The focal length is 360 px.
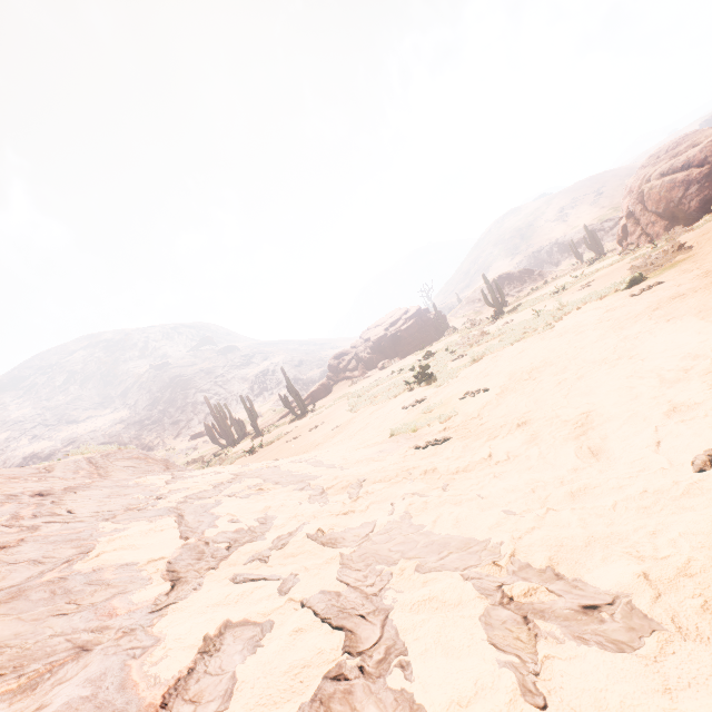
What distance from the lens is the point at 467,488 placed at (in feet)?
8.77

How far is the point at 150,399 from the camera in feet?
233

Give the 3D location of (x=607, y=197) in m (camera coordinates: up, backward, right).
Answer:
(29.17, -65.50, 46.36)

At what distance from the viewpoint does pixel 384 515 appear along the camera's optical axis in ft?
7.64

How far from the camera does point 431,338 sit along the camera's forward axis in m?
35.7

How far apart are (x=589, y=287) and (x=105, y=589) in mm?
16347

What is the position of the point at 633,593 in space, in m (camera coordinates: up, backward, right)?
(-0.79, -1.18, 0.92)

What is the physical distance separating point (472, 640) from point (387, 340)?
109 feet

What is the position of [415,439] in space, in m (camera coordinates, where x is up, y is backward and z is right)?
(-1.26, -5.35, 0.89)

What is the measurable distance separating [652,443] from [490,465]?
3.78 ft

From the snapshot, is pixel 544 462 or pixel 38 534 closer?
pixel 38 534

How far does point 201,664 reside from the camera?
100cm

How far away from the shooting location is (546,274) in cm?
4272

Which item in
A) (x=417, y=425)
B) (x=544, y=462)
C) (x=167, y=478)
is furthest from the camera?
(x=417, y=425)

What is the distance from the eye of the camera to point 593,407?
144 inches

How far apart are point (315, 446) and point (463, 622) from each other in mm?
9279

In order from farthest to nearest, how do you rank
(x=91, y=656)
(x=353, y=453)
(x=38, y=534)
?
1. (x=353, y=453)
2. (x=38, y=534)
3. (x=91, y=656)

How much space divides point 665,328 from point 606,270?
14974 millimetres

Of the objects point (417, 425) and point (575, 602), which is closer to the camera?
point (575, 602)

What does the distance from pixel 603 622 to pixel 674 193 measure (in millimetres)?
24294

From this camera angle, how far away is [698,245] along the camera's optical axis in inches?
373

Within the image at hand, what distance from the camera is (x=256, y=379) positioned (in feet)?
224
